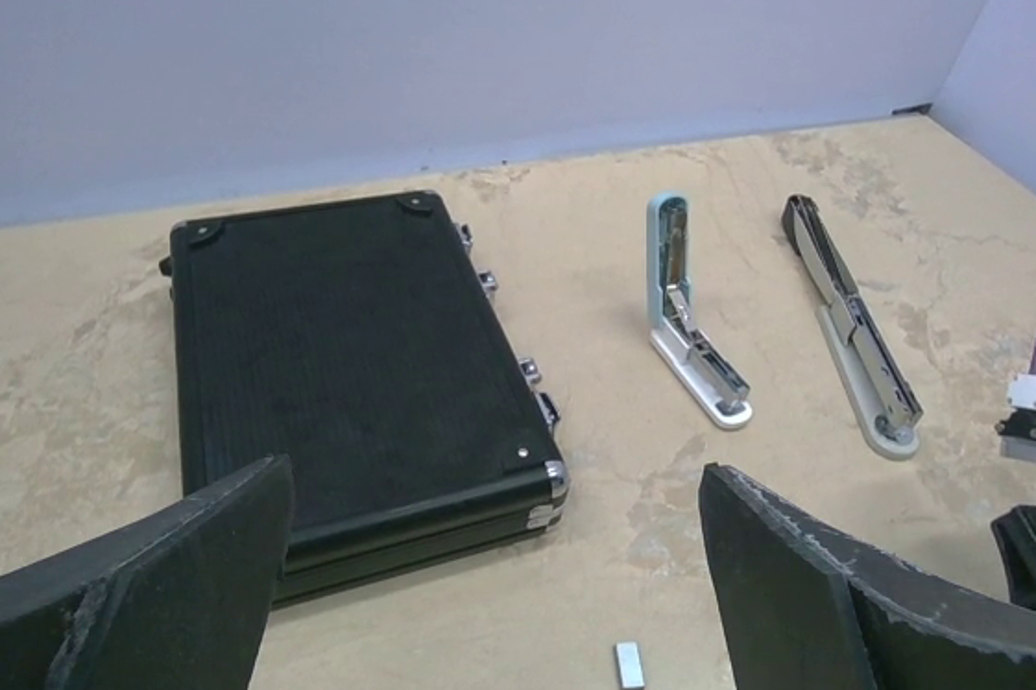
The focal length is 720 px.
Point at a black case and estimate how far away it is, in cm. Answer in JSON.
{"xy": [342, 344], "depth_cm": 45.7}
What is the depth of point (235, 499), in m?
0.118
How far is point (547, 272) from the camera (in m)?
0.618
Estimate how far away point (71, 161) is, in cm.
61.5
